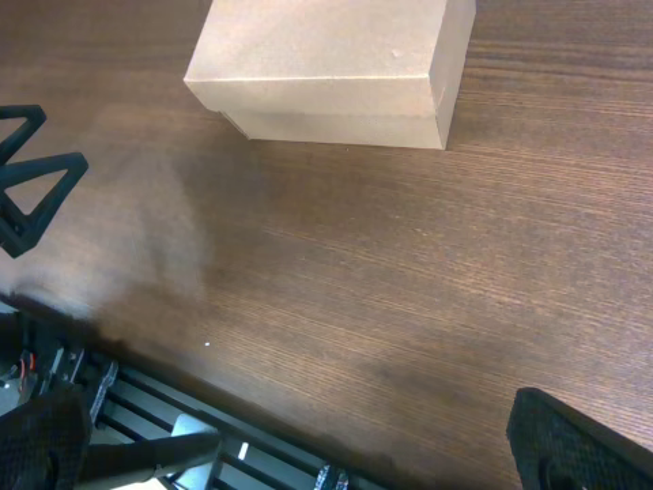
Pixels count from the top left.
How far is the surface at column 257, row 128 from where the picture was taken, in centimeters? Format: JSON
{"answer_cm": 40.1}
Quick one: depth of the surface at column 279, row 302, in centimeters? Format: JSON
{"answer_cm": 37.8}
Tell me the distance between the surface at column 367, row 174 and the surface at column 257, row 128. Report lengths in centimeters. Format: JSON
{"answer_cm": 11.1}
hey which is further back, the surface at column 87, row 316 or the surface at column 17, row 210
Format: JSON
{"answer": "surface at column 87, row 316"}
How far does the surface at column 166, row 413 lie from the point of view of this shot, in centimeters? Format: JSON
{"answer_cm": 36.5}
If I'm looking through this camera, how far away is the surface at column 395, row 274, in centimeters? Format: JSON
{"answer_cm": 35.0}
